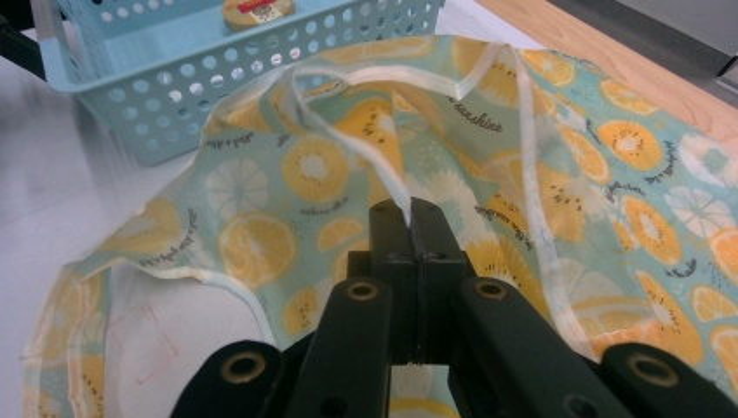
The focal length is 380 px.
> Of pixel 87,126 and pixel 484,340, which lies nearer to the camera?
Pixel 484,340
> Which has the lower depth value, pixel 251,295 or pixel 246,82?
Pixel 251,295
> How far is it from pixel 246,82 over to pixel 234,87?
0.9 cm
